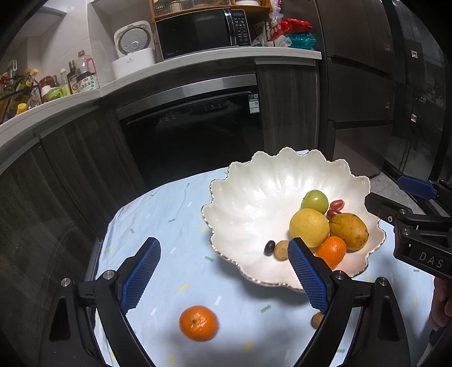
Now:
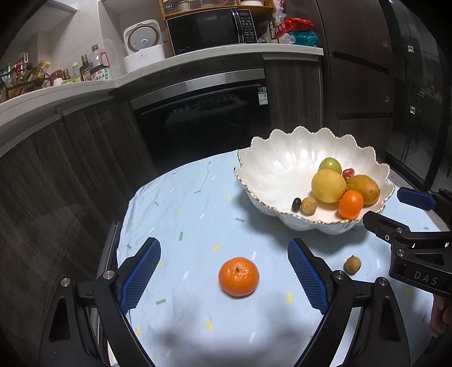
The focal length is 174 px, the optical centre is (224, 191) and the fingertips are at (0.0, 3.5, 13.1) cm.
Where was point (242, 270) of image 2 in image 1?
[198, 321]
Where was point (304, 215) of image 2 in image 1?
[277, 261]
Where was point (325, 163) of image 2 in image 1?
[309, 197]
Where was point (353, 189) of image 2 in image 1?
[337, 234]
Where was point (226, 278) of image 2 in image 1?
[185, 326]
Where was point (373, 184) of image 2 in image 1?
[361, 228]
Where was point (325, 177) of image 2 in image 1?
[305, 222]
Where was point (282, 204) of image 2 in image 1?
[255, 245]
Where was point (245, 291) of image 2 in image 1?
[202, 338]
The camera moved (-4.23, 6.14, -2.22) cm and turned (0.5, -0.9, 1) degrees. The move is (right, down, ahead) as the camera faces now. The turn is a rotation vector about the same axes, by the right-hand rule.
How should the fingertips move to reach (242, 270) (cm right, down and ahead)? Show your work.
In image 1: (198, 321)
Lens distortion: too large to triangulate
Depth ≈ 17.3 cm
Right of the camera ≈ 1.9 cm
Down from the camera ≈ 8.5 cm
Offset = (right, down, depth) − fingertips = (1.9, 8.5, 17.3) − (0.0, 3.5, 13.1) = (1.9, 5.0, 4.2) cm
If I closed now, would that point be between the fingertips? no
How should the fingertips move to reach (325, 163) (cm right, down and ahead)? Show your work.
In image 1: (309, 197)
Lens distortion: too large to triangulate
Depth ≈ 27.0 cm
Right of the camera ≈ 18.1 cm
Down from the camera ≈ -5.0 cm
Offset = (right, down, depth) − fingertips = (18.1, -5.0, 27.0) − (0.0, 3.5, 13.1) = (18.1, -8.5, 13.9) cm
If I closed now, would that point be between the fingertips? no
